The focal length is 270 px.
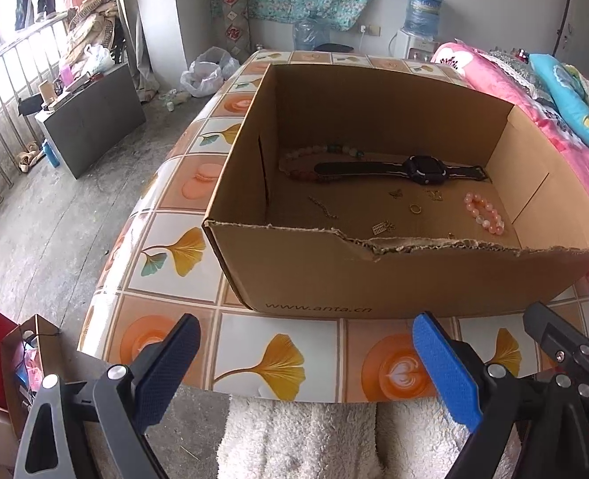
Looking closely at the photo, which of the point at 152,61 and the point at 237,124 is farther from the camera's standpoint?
the point at 152,61

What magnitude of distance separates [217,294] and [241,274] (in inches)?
3.07

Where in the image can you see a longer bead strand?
[306,158]

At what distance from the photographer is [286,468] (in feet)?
0.498

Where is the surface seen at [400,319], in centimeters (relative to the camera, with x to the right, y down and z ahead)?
(8.6, 6.5, 20.2)

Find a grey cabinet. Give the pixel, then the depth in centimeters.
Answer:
(88, 114), 97.7 centimeters

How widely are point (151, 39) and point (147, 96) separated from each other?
41.4 cm

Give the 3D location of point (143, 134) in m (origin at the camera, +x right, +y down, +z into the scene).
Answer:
(-0.834, -0.574, 1.251)

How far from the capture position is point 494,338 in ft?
0.597

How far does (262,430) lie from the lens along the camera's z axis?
0.173 meters

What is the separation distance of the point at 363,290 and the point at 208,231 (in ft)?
0.309

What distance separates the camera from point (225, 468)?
0.576ft

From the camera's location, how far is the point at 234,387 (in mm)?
176

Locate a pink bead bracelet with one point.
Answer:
[485, 213]

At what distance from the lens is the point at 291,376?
18.1 centimetres

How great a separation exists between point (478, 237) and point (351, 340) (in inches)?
7.09

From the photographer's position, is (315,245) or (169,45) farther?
(169,45)

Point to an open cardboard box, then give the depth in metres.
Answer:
(395, 283), 0.146 metres

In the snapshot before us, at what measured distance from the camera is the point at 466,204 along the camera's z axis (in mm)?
266

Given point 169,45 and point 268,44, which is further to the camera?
point 268,44

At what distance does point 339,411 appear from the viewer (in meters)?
0.173

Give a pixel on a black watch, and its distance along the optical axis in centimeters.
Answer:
[421,170], 28.3 centimeters
